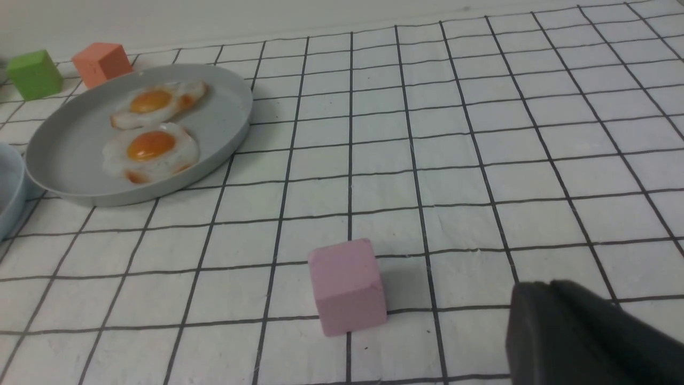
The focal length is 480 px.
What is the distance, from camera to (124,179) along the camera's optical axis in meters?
0.380

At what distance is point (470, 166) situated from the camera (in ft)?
1.146

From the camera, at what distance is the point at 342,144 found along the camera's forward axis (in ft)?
1.268

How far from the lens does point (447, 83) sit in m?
0.436

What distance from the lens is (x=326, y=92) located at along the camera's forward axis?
1.467ft

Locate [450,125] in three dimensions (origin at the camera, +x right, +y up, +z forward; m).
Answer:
(0.079, 0.061, 0.389)

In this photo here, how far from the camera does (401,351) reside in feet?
0.821

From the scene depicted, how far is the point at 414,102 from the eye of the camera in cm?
41.9

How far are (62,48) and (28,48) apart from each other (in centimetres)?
4.1

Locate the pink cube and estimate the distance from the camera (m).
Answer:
(348,285), 0.239 m

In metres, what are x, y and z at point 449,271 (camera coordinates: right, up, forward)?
(0.057, -0.041, 0.283)

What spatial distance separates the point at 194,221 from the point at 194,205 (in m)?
0.016

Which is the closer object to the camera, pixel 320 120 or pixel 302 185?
pixel 302 185

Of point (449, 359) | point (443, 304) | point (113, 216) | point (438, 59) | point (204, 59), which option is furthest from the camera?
point (204, 59)

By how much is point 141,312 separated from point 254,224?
3.44 inches

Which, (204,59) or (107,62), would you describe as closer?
(107,62)

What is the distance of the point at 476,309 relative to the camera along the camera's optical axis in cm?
26.4

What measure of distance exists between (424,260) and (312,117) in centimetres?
18.5
